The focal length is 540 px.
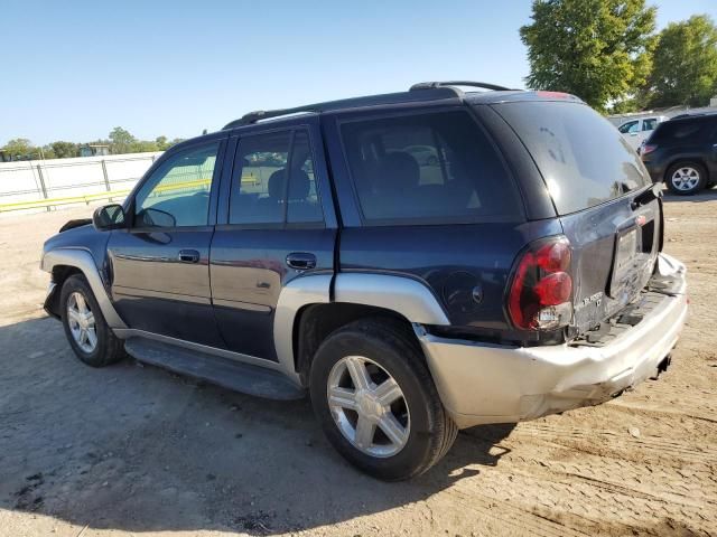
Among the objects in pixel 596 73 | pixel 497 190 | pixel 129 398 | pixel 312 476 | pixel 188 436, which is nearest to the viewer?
pixel 497 190

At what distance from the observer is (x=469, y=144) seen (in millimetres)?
2471

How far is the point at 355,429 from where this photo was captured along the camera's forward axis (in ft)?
9.76

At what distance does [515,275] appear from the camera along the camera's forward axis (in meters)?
2.23

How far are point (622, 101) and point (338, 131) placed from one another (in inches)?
1798

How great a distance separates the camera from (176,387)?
4.31m

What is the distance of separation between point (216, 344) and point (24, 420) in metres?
1.62

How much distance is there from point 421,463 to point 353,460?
44 centimetres

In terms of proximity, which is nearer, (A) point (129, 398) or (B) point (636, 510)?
(B) point (636, 510)

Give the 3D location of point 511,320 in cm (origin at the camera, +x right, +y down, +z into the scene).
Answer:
(65, 22, 228)

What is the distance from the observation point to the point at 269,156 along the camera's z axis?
3.37m

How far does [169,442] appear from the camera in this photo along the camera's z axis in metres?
3.48

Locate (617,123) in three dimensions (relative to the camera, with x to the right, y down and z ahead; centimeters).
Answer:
(1362, -762, 2822)

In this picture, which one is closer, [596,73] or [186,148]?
[186,148]

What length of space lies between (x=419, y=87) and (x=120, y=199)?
25.5 metres

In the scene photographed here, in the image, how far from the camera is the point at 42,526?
278 cm

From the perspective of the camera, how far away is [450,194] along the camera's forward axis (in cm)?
252

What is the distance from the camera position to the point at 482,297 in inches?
91.1

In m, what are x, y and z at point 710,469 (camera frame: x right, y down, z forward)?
(1.78, 1.02, 2.72)

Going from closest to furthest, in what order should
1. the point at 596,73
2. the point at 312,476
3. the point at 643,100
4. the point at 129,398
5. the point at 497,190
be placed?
the point at 497,190 < the point at 312,476 < the point at 129,398 < the point at 596,73 < the point at 643,100

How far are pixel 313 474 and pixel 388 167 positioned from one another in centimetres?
174

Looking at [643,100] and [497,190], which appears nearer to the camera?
[497,190]

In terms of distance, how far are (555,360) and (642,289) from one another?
117cm
